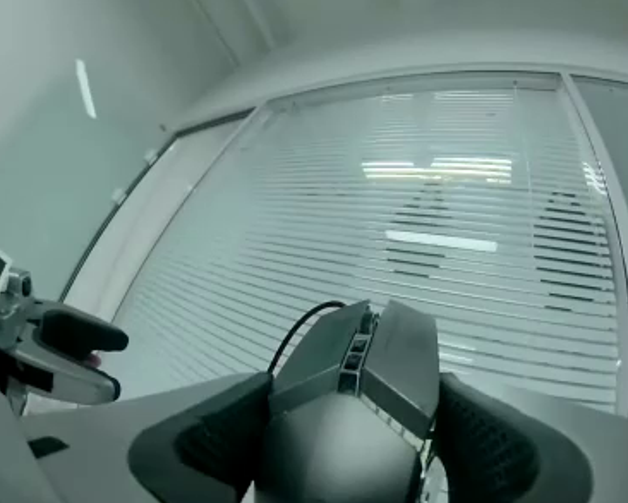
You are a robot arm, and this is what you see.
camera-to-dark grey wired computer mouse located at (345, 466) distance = 0.071 m
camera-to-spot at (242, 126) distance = 1.203 m
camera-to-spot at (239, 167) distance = 1.036 m
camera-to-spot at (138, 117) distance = 1.694 m
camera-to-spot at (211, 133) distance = 1.566 m
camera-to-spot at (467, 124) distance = 0.650 m
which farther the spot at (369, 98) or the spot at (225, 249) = the spot at (369, 98)
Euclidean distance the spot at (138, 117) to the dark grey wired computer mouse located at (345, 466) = 2.378 m
